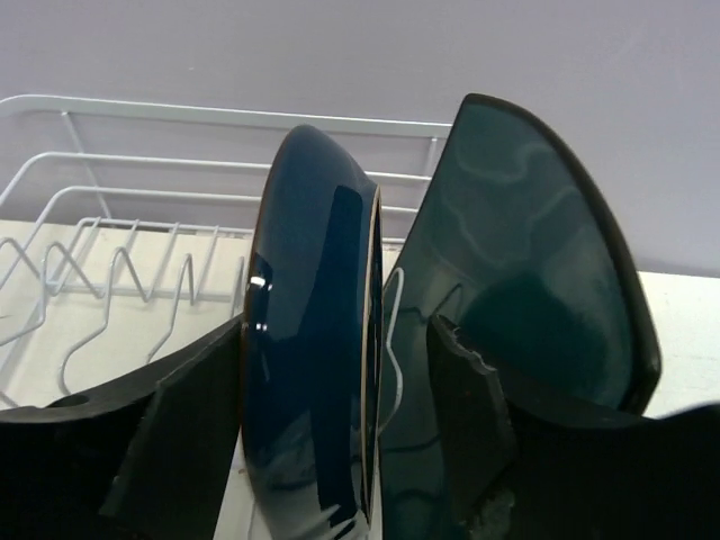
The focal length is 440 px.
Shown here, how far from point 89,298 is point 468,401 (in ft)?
0.956

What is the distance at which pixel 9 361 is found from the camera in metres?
0.272

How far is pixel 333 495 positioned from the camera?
0.395 feet

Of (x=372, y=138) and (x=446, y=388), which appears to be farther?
(x=372, y=138)

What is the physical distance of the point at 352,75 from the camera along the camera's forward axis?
0.252 metres

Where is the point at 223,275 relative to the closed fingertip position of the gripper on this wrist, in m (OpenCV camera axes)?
(-0.094, -0.018, 0.172)

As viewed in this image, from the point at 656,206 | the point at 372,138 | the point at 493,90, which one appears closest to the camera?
the point at 493,90

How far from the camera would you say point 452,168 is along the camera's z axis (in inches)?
8.23

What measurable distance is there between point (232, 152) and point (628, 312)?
264 millimetres

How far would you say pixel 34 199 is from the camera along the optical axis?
0.326 metres

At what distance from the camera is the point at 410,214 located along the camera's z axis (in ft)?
1.063

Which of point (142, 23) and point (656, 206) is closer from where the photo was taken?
point (142, 23)

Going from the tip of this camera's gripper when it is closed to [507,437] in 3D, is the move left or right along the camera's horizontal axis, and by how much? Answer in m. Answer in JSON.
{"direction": "right", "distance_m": 0.032}

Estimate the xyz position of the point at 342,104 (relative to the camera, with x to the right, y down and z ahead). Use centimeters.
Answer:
(-1.1, -10.5, 26.7)

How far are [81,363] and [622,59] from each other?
1.194ft

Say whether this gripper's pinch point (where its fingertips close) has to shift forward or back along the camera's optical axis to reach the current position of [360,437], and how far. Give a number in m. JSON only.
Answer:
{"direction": "back", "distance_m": 0.029}

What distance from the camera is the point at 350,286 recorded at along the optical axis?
0.398 feet

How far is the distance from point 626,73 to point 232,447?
271 mm

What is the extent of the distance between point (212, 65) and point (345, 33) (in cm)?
7.9

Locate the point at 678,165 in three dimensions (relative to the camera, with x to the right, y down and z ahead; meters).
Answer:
(0.210, -0.073, 0.287)

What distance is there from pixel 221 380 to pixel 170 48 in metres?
0.210

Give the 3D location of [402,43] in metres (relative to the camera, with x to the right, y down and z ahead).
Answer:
(0.022, -0.125, 0.234)

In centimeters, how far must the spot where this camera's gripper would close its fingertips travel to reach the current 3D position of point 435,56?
17.1

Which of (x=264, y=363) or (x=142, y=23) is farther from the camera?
(x=142, y=23)

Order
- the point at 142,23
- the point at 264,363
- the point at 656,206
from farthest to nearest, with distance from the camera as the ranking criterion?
the point at 656,206 > the point at 142,23 > the point at 264,363

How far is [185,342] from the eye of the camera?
29.0 centimetres

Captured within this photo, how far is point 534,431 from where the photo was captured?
0.066 meters
